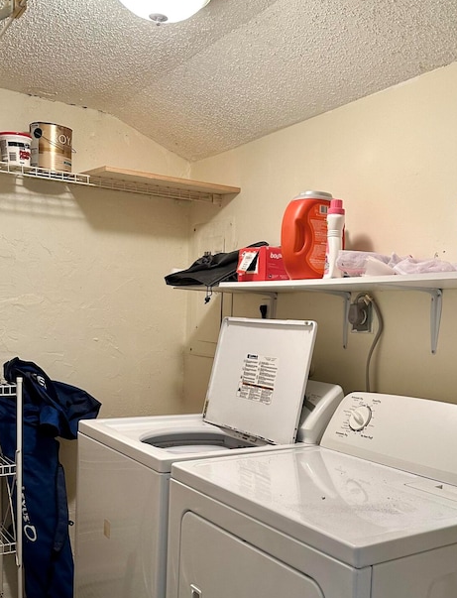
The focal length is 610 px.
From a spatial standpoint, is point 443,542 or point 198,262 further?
point 198,262

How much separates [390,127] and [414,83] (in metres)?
0.16

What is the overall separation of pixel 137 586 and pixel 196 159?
2143mm

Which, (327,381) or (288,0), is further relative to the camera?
(327,381)

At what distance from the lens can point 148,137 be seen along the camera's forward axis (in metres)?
3.12

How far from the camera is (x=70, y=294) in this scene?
2917 millimetres

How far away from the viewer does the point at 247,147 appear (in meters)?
2.84

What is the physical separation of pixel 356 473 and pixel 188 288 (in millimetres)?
1321

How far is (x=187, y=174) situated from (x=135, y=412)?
1.27 meters

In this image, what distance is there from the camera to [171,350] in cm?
319

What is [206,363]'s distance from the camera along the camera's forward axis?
3031 millimetres

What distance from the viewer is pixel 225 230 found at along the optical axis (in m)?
2.96

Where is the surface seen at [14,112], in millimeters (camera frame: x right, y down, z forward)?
(-943, -819, 2802)

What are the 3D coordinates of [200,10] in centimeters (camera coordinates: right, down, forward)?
(-8, -90, 198)

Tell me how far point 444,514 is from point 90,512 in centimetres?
128

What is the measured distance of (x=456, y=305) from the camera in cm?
182

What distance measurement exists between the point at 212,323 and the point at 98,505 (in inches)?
47.3

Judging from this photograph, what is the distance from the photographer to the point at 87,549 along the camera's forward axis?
6.88 ft

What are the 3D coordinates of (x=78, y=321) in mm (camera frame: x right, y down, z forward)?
(-709, 111, 2931)

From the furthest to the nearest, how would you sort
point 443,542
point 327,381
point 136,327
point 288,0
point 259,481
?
point 136,327 → point 327,381 → point 288,0 → point 259,481 → point 443,542

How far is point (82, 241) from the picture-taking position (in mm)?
2947

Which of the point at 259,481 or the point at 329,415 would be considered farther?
the point at 329,415

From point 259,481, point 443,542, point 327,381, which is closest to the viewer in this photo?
point 443,542
